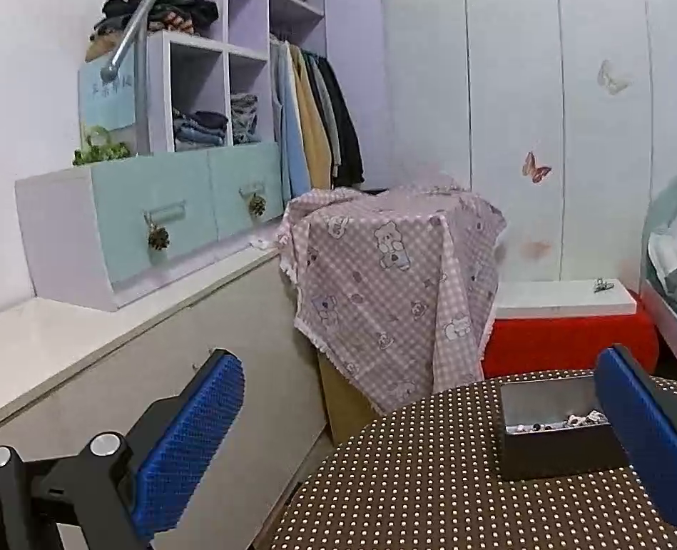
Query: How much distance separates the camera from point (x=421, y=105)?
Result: approximately 5.6 feet
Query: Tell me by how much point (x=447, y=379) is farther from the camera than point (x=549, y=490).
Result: approximately 2.5 feet
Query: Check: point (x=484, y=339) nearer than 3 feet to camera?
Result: no
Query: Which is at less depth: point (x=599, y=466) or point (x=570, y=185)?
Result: point (x=599, y=466)
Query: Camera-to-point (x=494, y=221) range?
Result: approximately 5.2 feet
